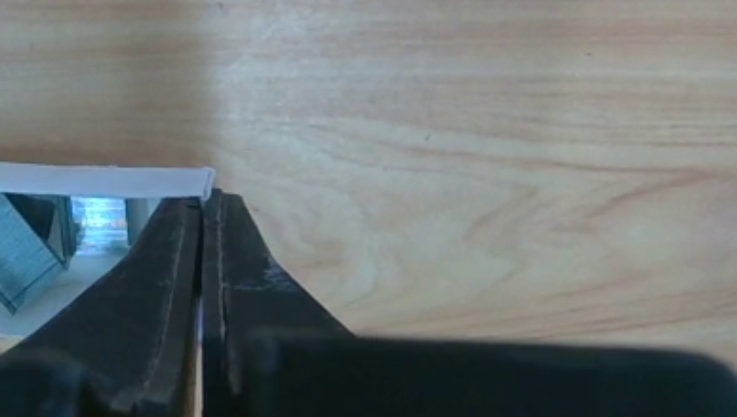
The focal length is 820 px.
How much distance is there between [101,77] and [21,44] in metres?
0.016

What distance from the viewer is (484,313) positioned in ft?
0.620

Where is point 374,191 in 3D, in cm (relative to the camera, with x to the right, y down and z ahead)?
(0.0, -0.4, 17.1)

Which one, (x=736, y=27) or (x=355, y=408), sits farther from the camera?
(x=736, y=27)

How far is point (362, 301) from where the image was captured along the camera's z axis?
0.179 meters

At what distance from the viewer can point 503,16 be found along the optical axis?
165 millimetres

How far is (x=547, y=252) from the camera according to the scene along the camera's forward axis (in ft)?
0.616

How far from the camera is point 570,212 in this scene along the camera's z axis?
186 millimetres

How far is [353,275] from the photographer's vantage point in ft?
0.580

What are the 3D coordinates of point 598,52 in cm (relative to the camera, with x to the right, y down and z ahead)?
(4.5, -3.2, 17.4)

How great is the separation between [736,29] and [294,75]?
0.301 feet

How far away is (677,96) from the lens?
183 mm

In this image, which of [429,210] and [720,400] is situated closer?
[720,400]

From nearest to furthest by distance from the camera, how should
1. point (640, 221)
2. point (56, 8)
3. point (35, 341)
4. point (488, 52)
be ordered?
point (35, 341) < point (56, 8) < point (488, 52) < point (640, 221)

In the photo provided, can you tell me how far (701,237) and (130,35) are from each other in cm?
13.1

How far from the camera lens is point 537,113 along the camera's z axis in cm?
17.5

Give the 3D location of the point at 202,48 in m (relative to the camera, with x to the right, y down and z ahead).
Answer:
(-0.031, -0.030, 0.150)

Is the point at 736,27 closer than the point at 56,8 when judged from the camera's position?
No

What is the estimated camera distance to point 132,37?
0.146 metres

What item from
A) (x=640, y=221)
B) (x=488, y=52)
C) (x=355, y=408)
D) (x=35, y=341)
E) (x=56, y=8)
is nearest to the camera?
(x=355, y=408)

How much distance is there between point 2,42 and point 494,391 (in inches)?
5.15

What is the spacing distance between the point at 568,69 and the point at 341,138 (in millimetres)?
48
